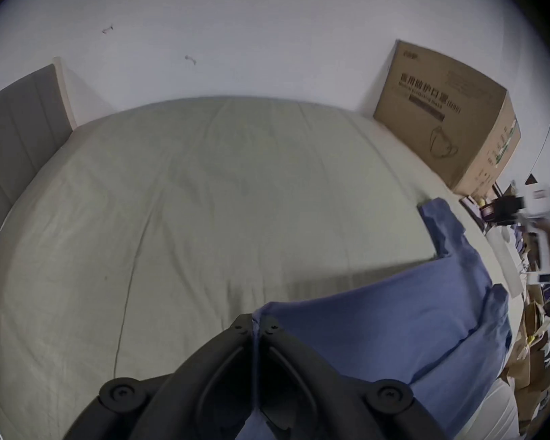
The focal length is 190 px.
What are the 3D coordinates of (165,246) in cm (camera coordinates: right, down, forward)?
(-13.5, 3.1, 20.8)

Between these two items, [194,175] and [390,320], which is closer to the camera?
[390,320]

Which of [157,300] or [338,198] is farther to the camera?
[338,198]

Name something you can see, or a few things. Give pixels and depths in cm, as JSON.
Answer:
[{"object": "blue short-sleeved shirt", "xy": [389, 324], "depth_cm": 18.2}]

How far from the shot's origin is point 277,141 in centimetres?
41.9

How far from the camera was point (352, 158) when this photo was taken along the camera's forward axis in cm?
43.8

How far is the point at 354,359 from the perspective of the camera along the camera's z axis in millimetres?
156

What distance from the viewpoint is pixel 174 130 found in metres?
0.413

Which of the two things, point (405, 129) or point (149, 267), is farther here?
point (405, 129)

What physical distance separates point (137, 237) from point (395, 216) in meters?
0.424

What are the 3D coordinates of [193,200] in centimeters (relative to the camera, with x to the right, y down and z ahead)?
(-11.9, -3.1, 26.4)

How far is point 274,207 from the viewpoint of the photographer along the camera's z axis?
0.279 m

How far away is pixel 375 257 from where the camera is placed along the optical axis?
9.93 inches

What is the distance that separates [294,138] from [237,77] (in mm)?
470

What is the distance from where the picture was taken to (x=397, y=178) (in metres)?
0.429

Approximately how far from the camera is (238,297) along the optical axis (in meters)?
0.187

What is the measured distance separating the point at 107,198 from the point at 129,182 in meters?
0.050

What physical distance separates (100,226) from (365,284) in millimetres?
383
